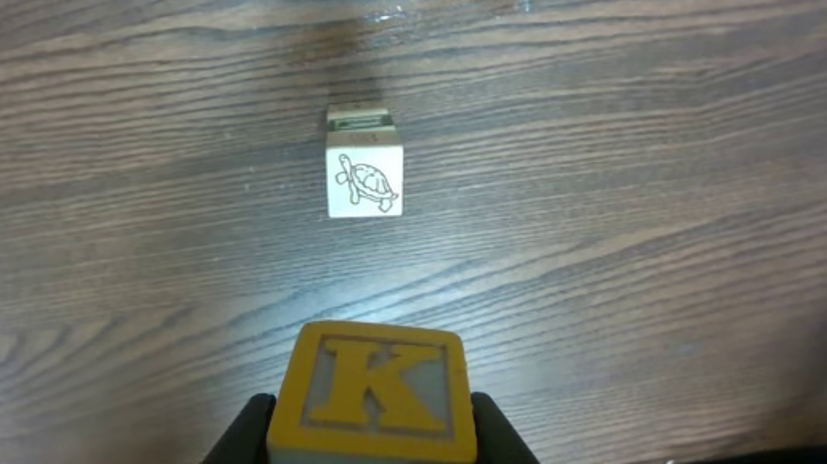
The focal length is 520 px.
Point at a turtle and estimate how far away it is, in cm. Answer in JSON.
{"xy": [363, 177], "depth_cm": 20.7}
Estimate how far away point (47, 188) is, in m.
0.296
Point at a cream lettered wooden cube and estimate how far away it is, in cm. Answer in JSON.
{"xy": [371, 442], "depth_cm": 7.5}
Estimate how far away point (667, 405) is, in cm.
37.6
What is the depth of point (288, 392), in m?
0.083
